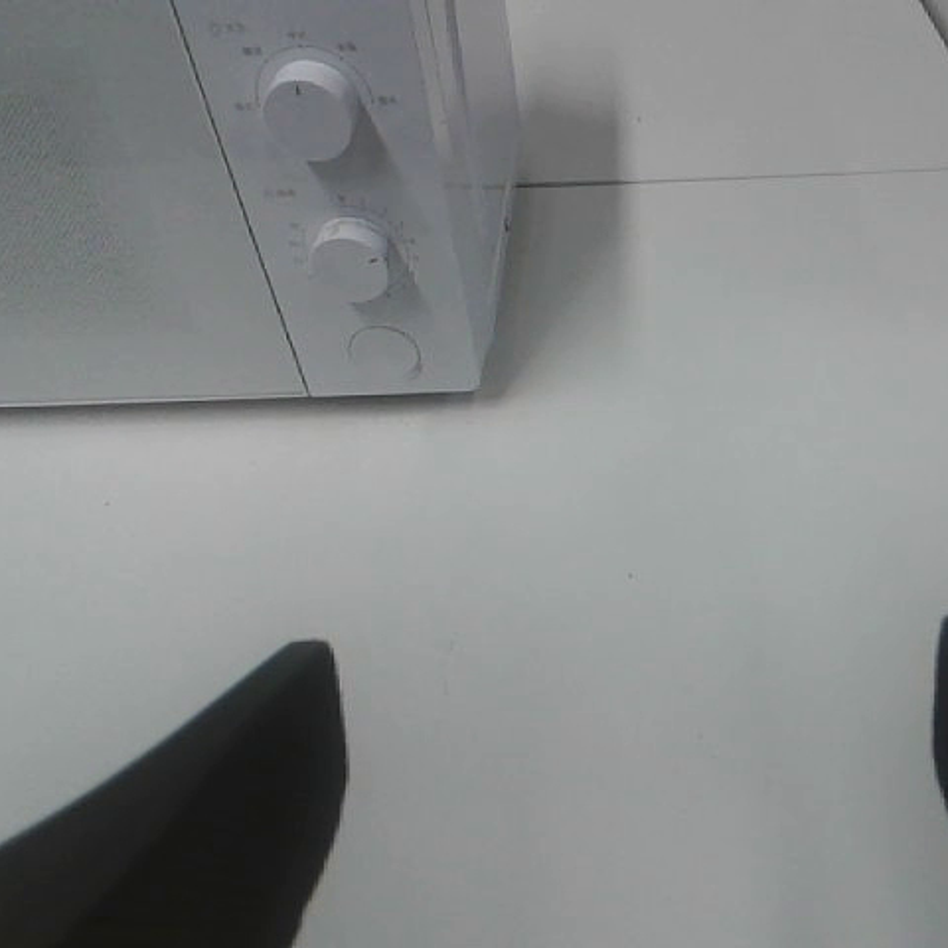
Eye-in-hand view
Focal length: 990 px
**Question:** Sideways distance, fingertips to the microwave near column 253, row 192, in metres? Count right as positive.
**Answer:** -0.160

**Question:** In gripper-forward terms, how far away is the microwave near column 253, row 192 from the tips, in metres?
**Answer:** 0.361

